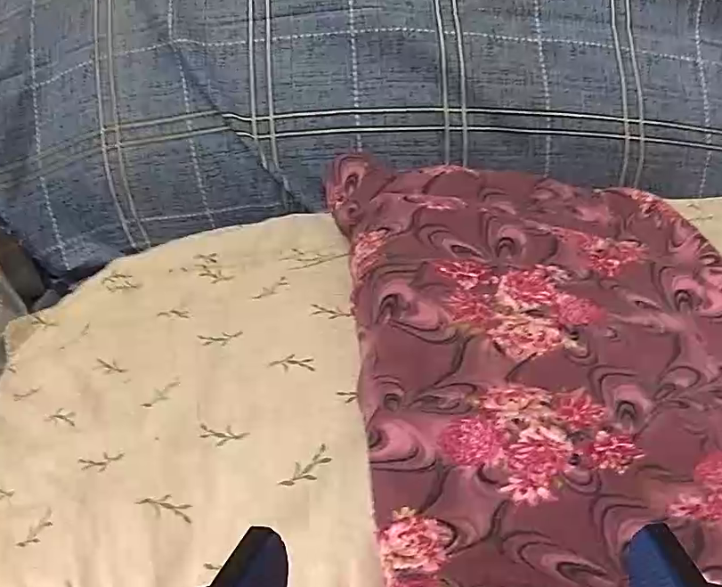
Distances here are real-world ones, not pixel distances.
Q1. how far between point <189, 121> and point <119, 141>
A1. ~7.0 cm.

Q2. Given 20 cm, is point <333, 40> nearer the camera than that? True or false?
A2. False.

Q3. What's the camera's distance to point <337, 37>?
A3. ~40.6 cm.

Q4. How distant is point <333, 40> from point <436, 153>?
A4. ~12.7 cm.

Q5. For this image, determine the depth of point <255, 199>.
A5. ~47.4 cm.

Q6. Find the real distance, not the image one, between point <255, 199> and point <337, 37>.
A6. ~15.4 cm.

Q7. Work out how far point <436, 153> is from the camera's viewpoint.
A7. ~44.2 cm.

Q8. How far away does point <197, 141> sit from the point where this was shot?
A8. ~45.3 cm.

